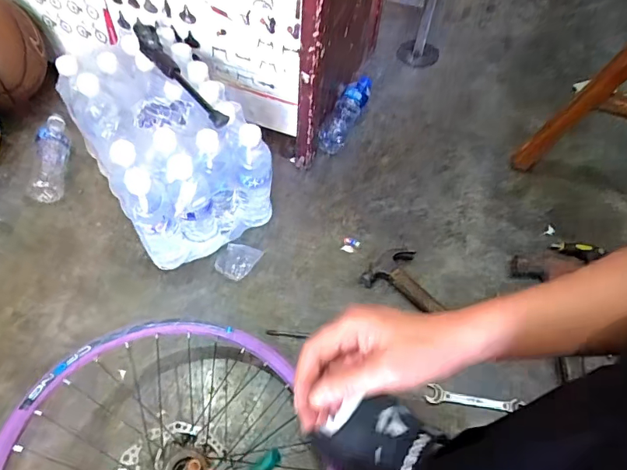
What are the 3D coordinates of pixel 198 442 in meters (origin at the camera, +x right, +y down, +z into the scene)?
(-0.157, 0.284, 0.607)

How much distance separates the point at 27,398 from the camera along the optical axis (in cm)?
51.6

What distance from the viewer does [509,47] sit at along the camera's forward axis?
1.20m

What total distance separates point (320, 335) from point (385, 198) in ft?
1.94

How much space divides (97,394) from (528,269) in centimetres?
73.8

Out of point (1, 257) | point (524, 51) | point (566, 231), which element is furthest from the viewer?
point (524, 51)

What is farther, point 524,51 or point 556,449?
point 524,51

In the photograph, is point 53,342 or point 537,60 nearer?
point 53,342

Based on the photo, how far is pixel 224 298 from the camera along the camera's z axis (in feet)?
2.54

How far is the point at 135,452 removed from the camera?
570 mm

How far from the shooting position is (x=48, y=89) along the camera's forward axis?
0.94 m

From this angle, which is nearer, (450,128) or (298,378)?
(298,378)

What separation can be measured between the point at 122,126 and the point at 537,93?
3.310ft

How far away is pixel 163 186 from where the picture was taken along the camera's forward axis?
63.7 centimetres

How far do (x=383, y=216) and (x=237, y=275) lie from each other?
0.31 metres

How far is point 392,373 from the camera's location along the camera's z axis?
1.130 ft

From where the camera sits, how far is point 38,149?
33.78 inches

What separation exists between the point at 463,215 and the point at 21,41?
95.2 centimetres

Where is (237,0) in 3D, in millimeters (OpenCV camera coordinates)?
(-128, -394, 751)

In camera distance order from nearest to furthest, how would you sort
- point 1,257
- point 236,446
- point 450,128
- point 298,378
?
point 298,378, point 236,446, point 1,257, point 450,128

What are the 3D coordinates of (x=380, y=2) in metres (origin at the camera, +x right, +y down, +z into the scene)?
(0.157, -0.545, 1.059)

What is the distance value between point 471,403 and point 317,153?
556 millimetres

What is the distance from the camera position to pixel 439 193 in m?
0.93
